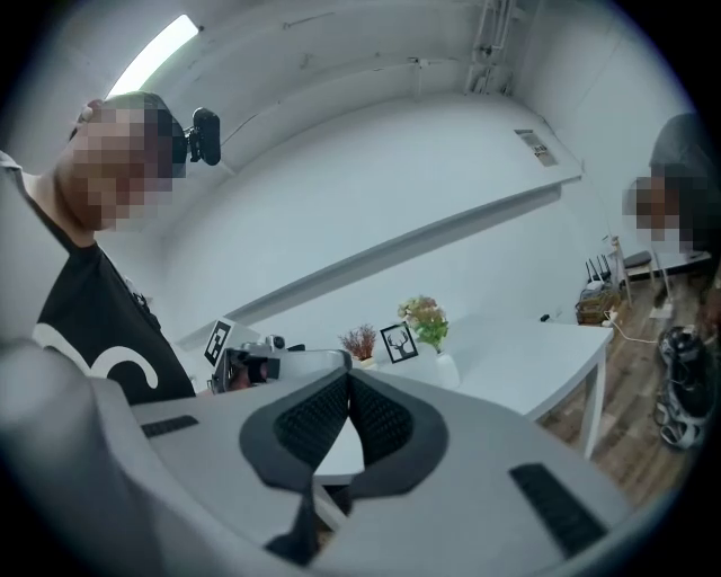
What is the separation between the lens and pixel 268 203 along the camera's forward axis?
138.6 centimetres

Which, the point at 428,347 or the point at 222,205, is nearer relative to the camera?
the point at 428,347

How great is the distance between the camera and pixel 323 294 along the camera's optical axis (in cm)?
135.6

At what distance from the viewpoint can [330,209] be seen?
126.4cm

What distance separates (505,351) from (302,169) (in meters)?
1.888

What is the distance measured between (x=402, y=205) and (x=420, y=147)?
664 millimetres

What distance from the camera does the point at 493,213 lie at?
1158mm

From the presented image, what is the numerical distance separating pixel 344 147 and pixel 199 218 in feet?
6.115

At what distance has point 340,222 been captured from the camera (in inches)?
48.65

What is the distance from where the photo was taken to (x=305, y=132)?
1425 millimetres

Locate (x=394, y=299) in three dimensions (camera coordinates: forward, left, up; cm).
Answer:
(124.7, -31.0, -9.2)

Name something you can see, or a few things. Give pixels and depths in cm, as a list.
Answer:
- vase [447, 367]: 44.2 cm

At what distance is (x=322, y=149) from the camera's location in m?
1.354

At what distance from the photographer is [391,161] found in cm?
122.0

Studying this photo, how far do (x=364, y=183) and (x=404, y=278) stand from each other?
2.711 ft

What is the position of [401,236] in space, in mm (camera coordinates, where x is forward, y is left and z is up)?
(1152, -342, 359)

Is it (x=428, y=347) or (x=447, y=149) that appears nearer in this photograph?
(x=428, y=347)

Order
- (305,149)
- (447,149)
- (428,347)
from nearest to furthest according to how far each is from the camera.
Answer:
(428,347) < (447,149) < (305,149)
